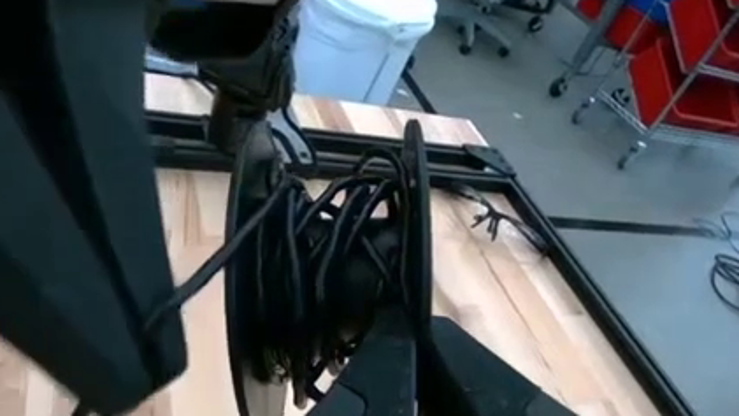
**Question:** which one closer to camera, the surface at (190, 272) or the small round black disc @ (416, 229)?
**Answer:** The small round black disc @ (416, 229), by the look of it.

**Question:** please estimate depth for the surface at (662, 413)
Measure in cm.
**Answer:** Roughly 53.6 cm.

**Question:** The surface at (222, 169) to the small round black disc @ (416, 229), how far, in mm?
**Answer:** It comes to 514 mm.

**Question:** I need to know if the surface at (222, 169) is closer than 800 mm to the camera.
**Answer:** Yes

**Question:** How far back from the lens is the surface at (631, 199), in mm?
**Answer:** Depth: 2785 mm.

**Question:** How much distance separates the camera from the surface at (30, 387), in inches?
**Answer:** Its depth is about 14.1 in.

